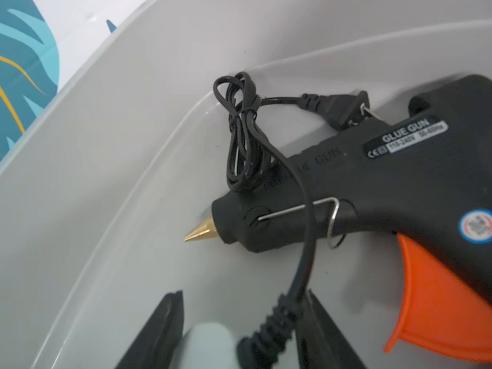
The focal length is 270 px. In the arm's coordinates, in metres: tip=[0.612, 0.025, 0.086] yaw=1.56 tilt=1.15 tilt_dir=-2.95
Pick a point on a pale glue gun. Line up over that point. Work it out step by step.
Pale glue gun: pixel (206, 349)
Where the gripper would land: (284, 324)
Gap right in the image: about 0.000 m
Gap up in the image: about -0.013 m
Image right, in the arm's axes = (cos(yaw), sin(yaw)) = (cos(1.56), sin(1.56)) = (0.011, 1.000)
Image up, in the arm's axes = (-sin(yaw), cos(yaw)) = (-1.000, 0.011)
Move = gap right * image right + gap up * image up = 0.000 * (0.011, 1.000) + (-0.013) * (-1.000, 0.011) = (0.013, 0.000) m
New position = tip + move = (0.612, 0.025) + (0.013, 0.000) = (0.625, 0.025) m
Length of the move = sqrt(0.013^2 + 0.000^2) = 0.013 m
Lined up to begin with (within 0.02 m)? 0.013 < 0.02, so yes
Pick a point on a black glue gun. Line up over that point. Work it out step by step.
Black glue gun: pixel (421, 180)
Where the gripper would land: (284, 324)
Gap right in the image: about 0.073 m
Gap up in the image: about 0.041 m
Image right, in the arm's axes = (cos(yaw), sin(yaw)) = (cos(1.56), sin(1.56)) = (0.011, 1.000)
Image up, in the arm's axes = (-sin(yaw), cos(yaw)) = (-1.000, 0.011)
Move = gap right * image right + gap up * image up = 0.073 * (0.011, 1.000) + 0.041 * (-1.000, 0.011) = (-0.040, 0.073) m
New position = tip + move = (0.612, 0.025) + (-0.040, 0.073) = (0.572, 0.098) m
Length of the move = sqrt((-0.040)^2 + 0.073^2) = 0.083 m
Lined up to begin with (within 0.02 m)? 0.083 >= 0.02, so no
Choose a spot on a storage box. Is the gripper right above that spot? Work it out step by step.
Storage box: pixel (66, 164)
Where the gripper would land: (284, 324)
Gap right in the image: about -0.111 m
Gap up in the image: about 0.077 m
Image right, in the arm's axes = (cos(yaw), sin(yaw)) = (cos(1.56), sin(1.56)) = (0.011, 1.000)
Image up, in the arm's axes = (-sin(yaw), cos(yaw)) = (-1.000, 0.011)
Move = gap right * image right + gap up * image up = -0.111 * (0.011, 1.000) + 0.077 * (-1.000, 0.011) = (-0.078, -0.110) m
New position = tip + move = (0.612, 0.025) + (-0.078, -0.110) = (0.534, -0.085) m
Length of the move = sqrt((-0.078)^2 + (-0.110)^2) = 0.135 m
Lined up (within 0.02 m)? 0.135 >= 0.02, so no
